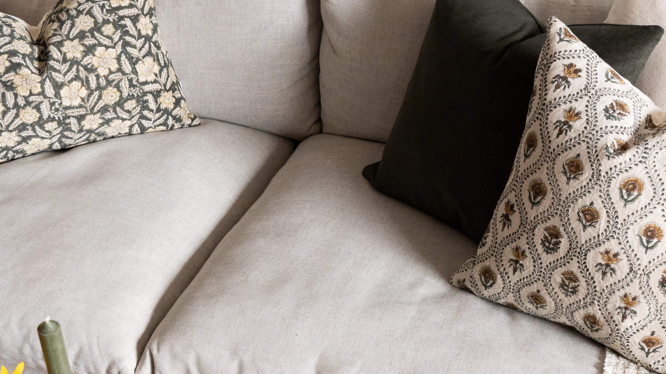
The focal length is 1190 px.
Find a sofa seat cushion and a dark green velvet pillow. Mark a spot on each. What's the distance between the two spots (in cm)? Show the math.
Sofa seat cushion: at (394, 340), depth ~ 186.0 cm
Dark green velvet pillow: at (479, 96), depth ~ 199.2 cm
Difference in the image plane ~ 42.8 cm
Depth difference = 199.2 - 186.0 = 13.2 cm
Straight-line distance = sqrt(difference in the image plane**2 + depth difference**2) = sqrt(42.8**2 + 13.2**2) = 44.8 cm
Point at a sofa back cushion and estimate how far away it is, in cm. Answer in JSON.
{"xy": [197, 13], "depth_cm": 235.6}
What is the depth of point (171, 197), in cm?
217.0
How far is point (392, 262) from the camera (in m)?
2.01
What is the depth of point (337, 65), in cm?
234.5
